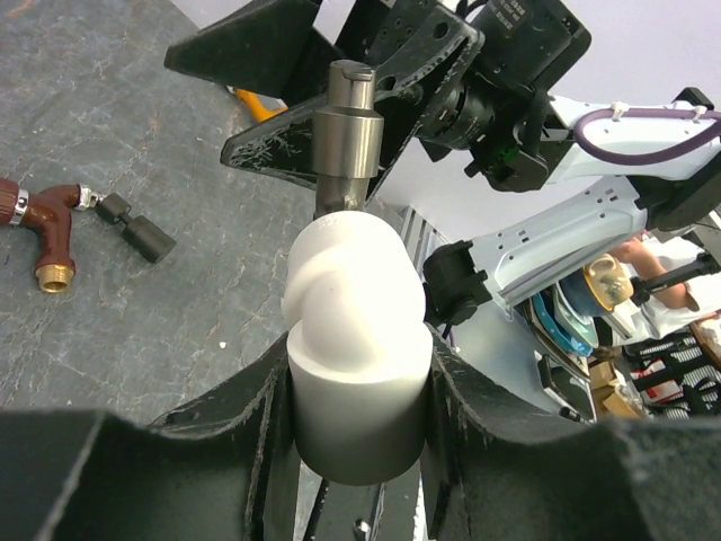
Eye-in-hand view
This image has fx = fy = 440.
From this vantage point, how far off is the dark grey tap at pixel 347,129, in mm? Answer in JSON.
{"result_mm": 120}

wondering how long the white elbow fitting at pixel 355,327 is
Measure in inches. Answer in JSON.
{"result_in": 2.8}

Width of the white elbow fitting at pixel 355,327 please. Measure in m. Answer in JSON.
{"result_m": 0.035}

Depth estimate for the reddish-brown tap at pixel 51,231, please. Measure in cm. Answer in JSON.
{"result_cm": 35.0}

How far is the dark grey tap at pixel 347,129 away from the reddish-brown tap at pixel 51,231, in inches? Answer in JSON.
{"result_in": 13.3}

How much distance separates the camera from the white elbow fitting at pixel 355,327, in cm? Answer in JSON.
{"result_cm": 9.6}

